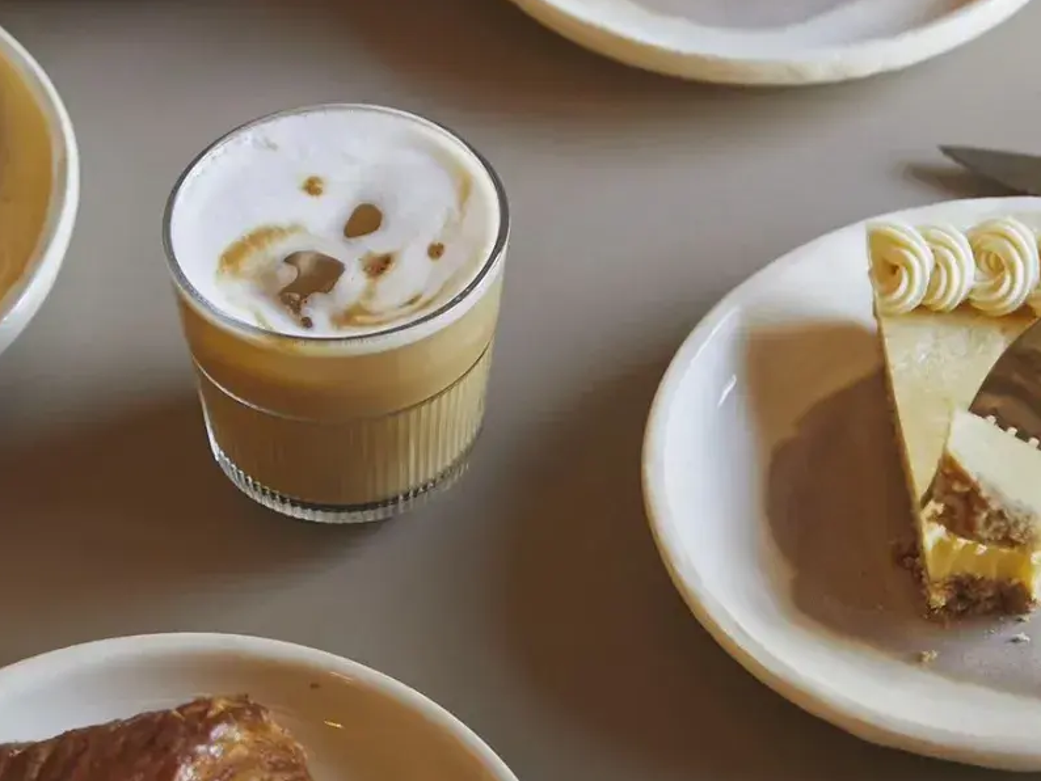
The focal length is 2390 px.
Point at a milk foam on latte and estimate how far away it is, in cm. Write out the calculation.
Position in the image: (334, 223)
Opposite edges: (169, 233), (501, 210)
Apparent size = √((501 − 169)² + (233 − 210)²) = 333 px
Physical size ≈ 7.7 cm
Depth = focal length × physical size / apparent size = 2390 × 7.7 / 333 = 55.3 cm
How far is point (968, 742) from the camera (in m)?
0.526
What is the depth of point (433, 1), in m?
0.703
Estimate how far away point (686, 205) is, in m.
0.649
